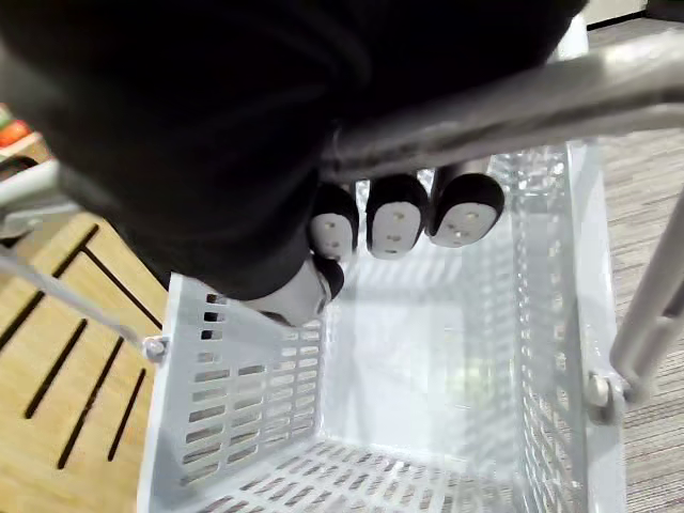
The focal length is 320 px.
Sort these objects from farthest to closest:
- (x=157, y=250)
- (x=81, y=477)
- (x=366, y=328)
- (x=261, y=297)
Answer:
(x=81, y=477)
(x=366, y=328)
(x=261, y=297)
(x=157, y=250)

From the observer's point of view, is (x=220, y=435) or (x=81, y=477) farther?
(x=81, y=477)

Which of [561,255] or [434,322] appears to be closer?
[561,255]

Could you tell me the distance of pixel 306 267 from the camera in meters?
0.090

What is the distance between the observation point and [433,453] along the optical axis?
0.958ft

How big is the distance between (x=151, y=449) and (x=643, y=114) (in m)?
0.286

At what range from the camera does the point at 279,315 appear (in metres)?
0.104

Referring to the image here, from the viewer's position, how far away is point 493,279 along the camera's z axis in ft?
1.047

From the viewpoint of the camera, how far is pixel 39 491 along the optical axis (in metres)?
0.457

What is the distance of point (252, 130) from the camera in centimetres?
5.0

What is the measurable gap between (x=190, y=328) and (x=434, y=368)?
0.225 m

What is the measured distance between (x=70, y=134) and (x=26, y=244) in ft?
2.294

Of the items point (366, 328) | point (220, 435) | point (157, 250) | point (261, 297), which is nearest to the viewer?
point (157, 250)

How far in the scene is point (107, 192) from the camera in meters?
0.052

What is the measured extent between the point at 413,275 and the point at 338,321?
0.315 ft

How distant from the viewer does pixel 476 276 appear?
0.321m

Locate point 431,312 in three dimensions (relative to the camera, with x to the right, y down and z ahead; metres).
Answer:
(0.099, 0.044, 0.330)

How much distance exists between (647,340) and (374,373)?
0.274m

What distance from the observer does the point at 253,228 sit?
6.2 centimetres

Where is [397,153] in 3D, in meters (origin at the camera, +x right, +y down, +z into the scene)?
(0.012, -0.022, 0.061)

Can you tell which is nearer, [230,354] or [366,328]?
[230,354]

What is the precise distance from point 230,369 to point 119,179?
0.746 feet

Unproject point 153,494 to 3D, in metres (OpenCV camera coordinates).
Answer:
(-0.122, 0.152, 0.216)
